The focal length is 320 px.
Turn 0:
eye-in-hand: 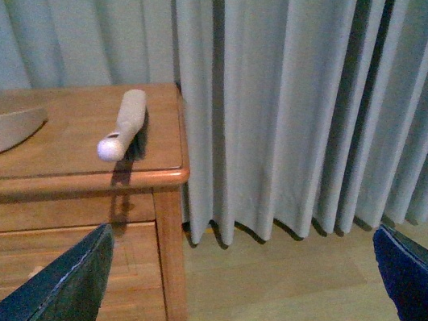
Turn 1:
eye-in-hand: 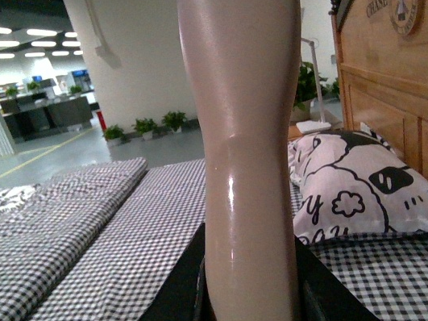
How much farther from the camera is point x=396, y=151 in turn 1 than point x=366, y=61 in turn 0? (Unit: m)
0.173 m.

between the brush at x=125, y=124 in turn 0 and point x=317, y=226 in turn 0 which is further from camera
Point x=317, y=226 in turn 0.

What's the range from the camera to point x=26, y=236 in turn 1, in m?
1.084 m.

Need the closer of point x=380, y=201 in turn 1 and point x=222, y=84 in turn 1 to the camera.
Point x=222, y=84 in turn 1.

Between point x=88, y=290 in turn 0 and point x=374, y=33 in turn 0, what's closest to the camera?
Point x=88, y=290 in turn 0.

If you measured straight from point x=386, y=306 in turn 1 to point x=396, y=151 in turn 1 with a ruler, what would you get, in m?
0.499 m.

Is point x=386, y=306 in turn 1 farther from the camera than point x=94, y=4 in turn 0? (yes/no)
No.

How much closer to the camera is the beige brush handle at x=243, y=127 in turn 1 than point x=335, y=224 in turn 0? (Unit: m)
0.994 m.

